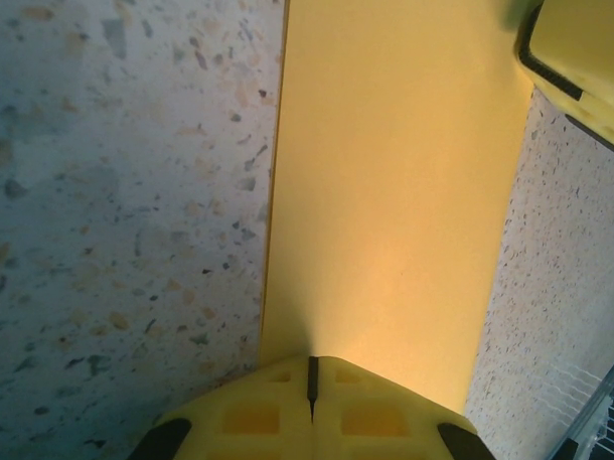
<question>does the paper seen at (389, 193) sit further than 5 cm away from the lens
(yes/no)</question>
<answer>Yes</answer>
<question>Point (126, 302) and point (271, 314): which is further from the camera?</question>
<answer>point (271, 314)</answer>
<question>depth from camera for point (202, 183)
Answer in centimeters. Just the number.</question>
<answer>6.3</answer>
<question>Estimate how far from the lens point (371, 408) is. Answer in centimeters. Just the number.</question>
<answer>7.0</answer>
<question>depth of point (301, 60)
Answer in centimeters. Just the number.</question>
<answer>6.7</answer>
